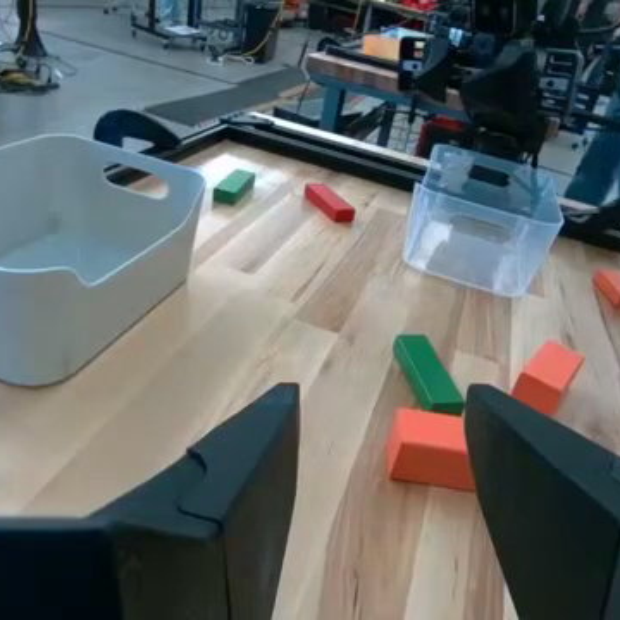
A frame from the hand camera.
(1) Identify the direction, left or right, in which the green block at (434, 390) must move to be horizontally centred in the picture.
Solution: Left.
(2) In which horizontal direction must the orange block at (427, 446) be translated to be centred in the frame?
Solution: Left.
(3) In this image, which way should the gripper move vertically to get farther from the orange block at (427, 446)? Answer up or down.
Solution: Up.
